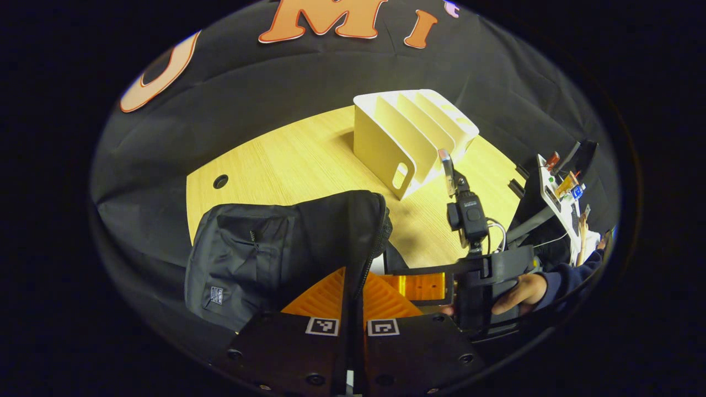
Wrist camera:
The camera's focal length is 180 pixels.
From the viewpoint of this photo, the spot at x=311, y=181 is four hundred eight millimetres away.
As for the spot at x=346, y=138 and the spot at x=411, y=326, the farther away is the spot at x=346, y=138.
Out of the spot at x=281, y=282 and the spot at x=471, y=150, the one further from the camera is the spot at x=471, y=150.
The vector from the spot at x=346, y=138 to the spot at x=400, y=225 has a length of three hundred twenty-one millimetres.
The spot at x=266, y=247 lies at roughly two hundred fifty-eight millimetres from the camera.
